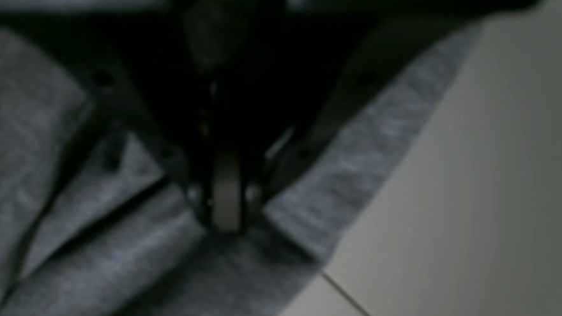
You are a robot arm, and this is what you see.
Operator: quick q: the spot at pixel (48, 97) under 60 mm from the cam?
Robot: no
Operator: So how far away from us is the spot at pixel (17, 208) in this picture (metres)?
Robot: 0.10 m
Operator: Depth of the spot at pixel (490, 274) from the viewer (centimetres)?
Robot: 12 cm
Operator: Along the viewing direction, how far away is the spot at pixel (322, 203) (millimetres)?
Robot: 111 mm
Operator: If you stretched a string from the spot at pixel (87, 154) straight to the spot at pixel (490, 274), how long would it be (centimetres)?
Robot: 14 cm
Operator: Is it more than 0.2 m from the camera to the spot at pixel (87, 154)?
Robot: no
